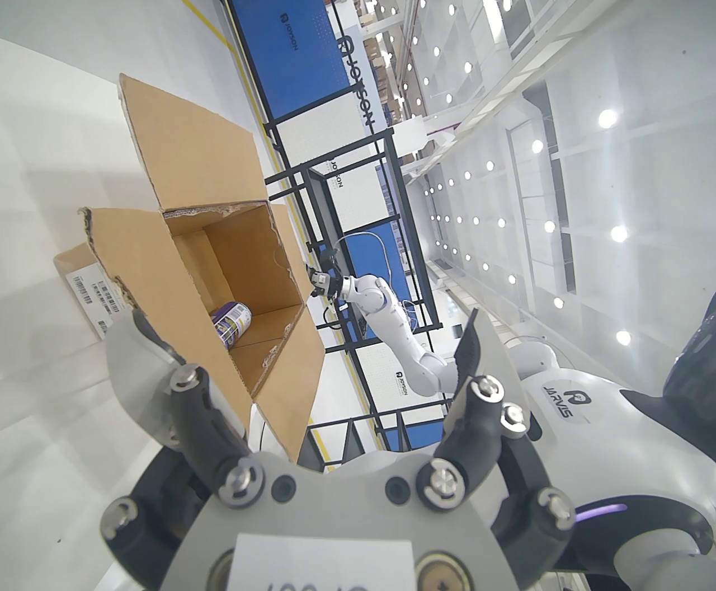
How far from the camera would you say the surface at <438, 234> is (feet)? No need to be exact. around 21 ft
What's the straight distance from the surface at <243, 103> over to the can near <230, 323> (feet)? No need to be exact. around 10 ft
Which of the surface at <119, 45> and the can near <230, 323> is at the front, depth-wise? the can near <230, 323>
